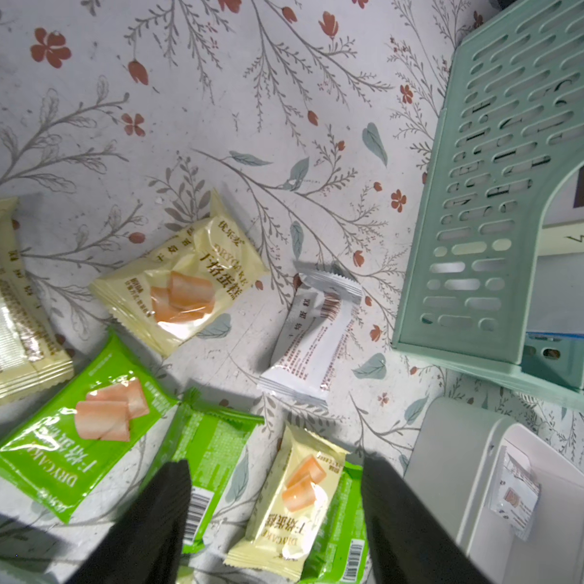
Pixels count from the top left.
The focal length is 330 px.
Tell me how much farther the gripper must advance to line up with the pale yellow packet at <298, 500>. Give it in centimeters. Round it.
6
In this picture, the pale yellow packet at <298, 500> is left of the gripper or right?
right
